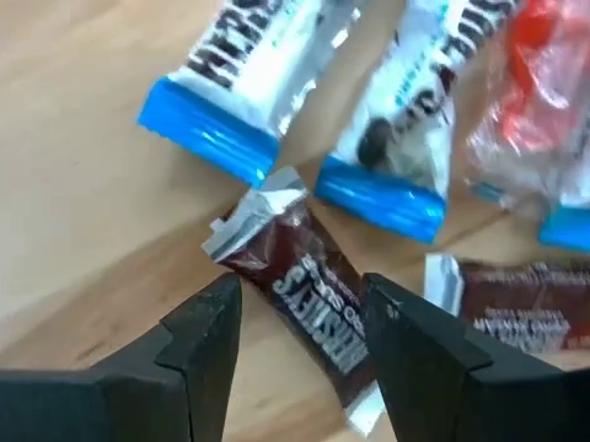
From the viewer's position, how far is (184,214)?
0.11 metres

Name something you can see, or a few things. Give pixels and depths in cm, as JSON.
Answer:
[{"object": "dark brown bar", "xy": [306, 295], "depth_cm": 10.7}]

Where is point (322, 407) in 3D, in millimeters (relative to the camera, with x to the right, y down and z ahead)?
(9, 61, 131)

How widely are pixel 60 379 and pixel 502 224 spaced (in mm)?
123

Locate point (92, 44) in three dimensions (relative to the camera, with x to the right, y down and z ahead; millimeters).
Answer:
(-51, -44, 96)

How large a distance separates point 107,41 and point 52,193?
42 mm

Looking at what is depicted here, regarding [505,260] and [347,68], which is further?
[505,260]

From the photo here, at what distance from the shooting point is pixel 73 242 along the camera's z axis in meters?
0.11

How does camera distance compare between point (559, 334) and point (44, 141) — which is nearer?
point (44, 141)

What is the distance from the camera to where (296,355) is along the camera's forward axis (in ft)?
0.41

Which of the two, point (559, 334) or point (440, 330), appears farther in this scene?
point (559, 334)

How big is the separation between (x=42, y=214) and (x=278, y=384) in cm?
8.7

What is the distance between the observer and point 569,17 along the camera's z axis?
10.5 cm

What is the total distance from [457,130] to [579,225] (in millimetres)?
45

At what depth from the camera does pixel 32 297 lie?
108mm

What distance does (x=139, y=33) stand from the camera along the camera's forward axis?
9.7 cm

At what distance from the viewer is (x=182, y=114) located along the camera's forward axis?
0.09m

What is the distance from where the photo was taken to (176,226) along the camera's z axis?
0.360 ft
